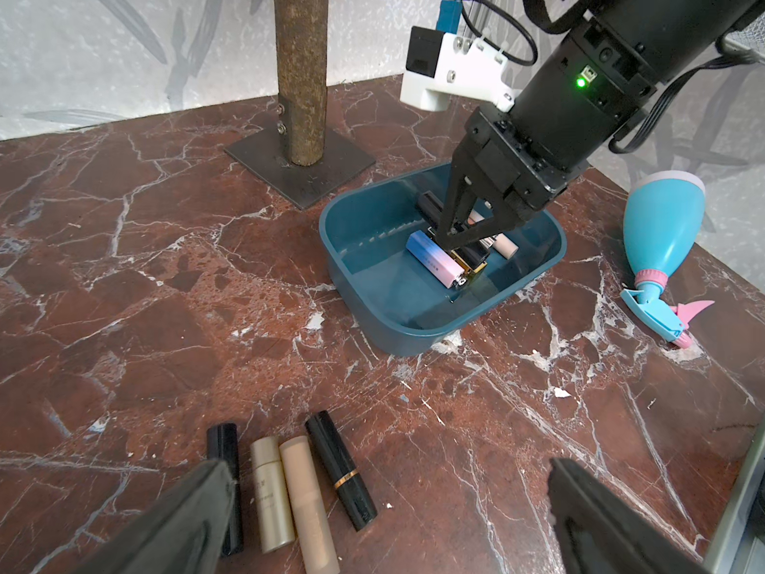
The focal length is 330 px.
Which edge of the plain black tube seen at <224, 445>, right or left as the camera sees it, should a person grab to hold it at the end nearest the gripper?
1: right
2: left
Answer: 1
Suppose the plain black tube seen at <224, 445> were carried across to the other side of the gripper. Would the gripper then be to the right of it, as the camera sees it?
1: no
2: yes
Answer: 1
